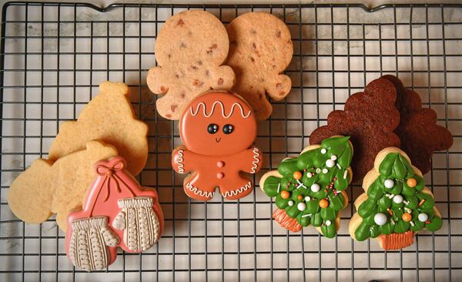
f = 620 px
required jaw opening for the decorated christmas tree cookie at pixel x=393, y=203	6.4 centimeters
the decorated mitten cookie at pixel x=113, y=218 width estimate	8.1 centimeters
object length the white icing garland at pixel x=222, y=109	4.8 centimeters
the icing bow real width	2.2 centimeters
